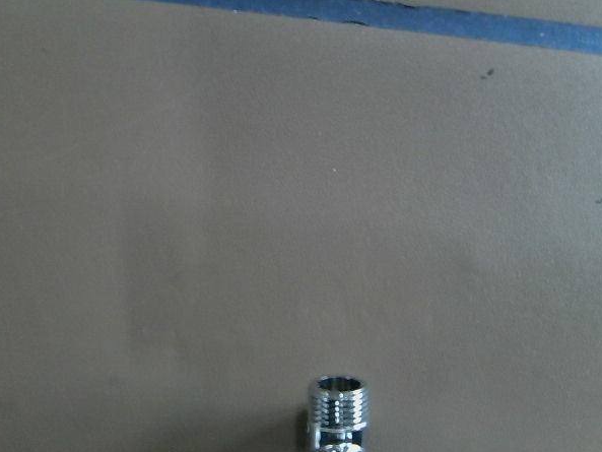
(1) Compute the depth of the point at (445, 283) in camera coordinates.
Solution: approximately 7.1 inches
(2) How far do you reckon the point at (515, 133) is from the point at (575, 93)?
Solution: approximately 1.1 inches
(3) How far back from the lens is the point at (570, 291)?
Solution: approximately 7.1 inches
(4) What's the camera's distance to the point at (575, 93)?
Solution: approximately 7.0 inches
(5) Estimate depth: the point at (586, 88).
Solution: approximately 7.0 inches
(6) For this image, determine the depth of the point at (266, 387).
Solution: approximately 7.2 inches
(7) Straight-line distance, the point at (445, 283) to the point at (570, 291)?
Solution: approximately 1.9 inches
